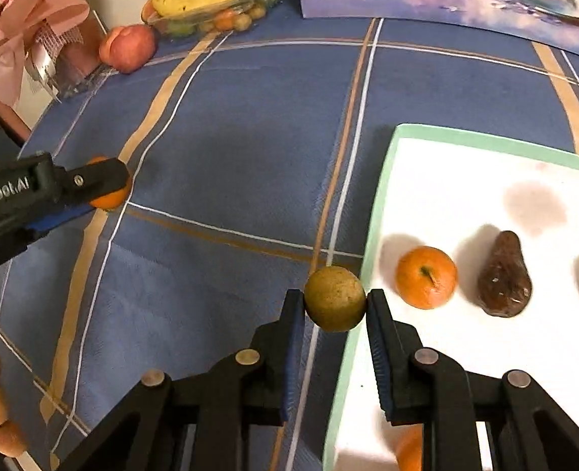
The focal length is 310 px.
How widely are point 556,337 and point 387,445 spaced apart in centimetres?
12.5

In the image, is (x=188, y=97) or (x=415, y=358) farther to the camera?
(x=188, y=97)

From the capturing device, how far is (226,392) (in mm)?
69

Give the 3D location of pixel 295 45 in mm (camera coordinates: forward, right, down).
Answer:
(294, 1, -207)

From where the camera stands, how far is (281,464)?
154 mm

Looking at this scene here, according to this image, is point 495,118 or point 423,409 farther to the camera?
point 495,118

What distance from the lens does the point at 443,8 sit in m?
0.25

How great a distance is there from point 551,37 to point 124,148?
51.4cm

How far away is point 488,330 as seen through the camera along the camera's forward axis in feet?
0.49

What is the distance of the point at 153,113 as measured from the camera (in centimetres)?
31.0

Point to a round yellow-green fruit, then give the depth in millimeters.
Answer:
[334,299], 112 millimeters

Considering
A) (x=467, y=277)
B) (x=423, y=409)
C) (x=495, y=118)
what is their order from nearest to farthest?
(x=423, y=409)
(x=467, y=277)
(x=495, y=118)

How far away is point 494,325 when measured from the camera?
150 mm

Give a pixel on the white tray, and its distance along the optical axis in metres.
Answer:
[451, 200], 0.187 metres

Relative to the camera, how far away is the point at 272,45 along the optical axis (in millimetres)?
304

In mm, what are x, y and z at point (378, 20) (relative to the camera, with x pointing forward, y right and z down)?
(288, 96, -252)

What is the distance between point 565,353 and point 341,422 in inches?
5.82

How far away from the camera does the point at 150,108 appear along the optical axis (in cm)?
31.7

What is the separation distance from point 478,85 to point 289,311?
25.6cm
